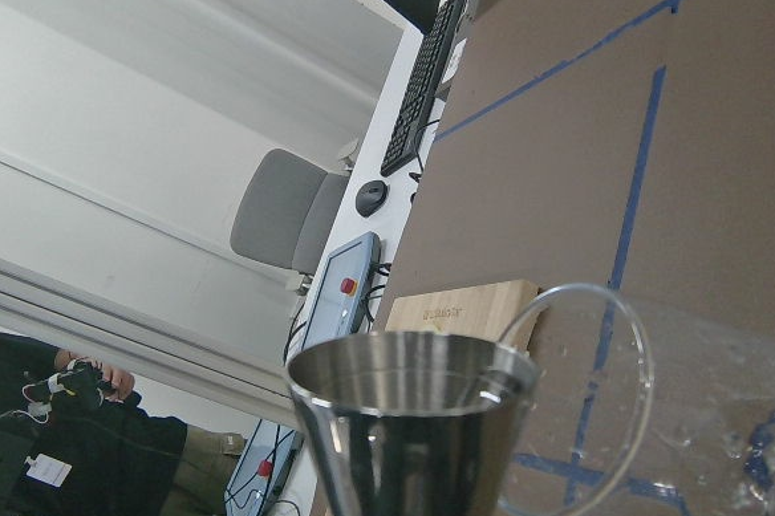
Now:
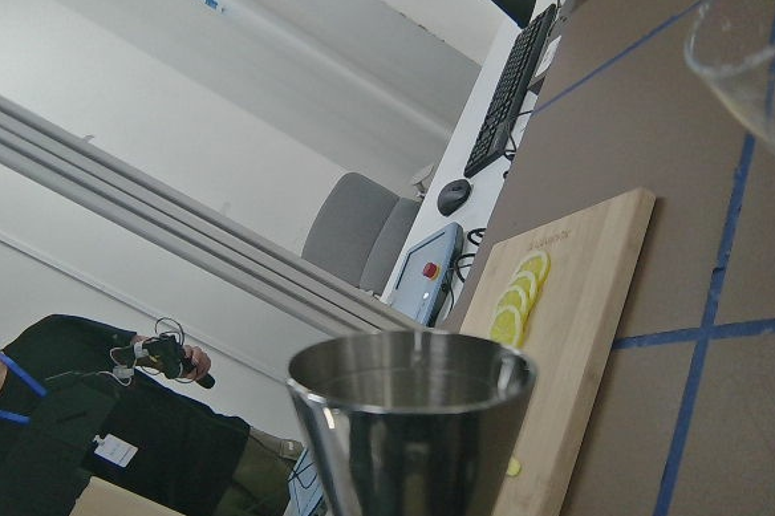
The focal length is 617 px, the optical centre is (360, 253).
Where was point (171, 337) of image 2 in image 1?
[88, 364]
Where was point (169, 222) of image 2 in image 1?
[42, 314]
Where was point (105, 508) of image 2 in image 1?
out of view
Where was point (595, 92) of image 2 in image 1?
[490, 133]
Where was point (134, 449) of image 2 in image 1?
[68, 466]
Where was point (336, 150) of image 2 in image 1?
[261, 120]
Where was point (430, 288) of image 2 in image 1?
[349, 305]
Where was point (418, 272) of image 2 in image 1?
[337, 285]
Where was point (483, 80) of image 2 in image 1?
[398, 65]
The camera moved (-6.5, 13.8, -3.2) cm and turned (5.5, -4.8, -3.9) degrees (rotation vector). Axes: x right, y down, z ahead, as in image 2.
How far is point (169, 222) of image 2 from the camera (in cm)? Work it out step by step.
Match in image 1: (42, 314)
Lens distortion: small
With the camera's turn undone = (42, 314) rotated by (-5.5, 4.8, 3.9) degrees = (96, 351)
Disparity in y = 351 - 222 = 129 px
Pixels from centre = 351 - 253 = 98 px
Depth = (focal length · move down - pixels from centre · move ahead) / disparity = (617 · 13.8 - 98 · (-3.2)) / 129 = (8514.6 - (-313.6)) / 129 = 8828.2 / 129 = 68.4 cm
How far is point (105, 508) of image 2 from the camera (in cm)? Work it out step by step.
Match in image 1: out of view, so can't triangulate
Depth ≈ 115.4 cm
